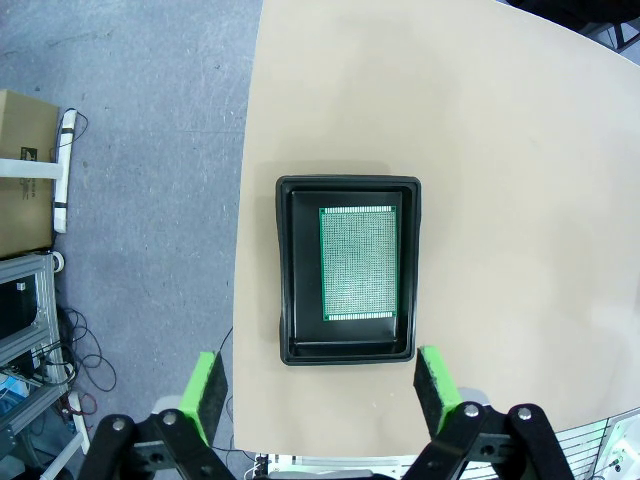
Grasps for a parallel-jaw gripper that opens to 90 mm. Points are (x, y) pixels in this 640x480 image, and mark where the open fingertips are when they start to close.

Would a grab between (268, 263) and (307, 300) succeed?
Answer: No

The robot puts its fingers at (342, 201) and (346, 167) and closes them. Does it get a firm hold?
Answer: Yes

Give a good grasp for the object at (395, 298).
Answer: [[351, 270], [421, 269]]

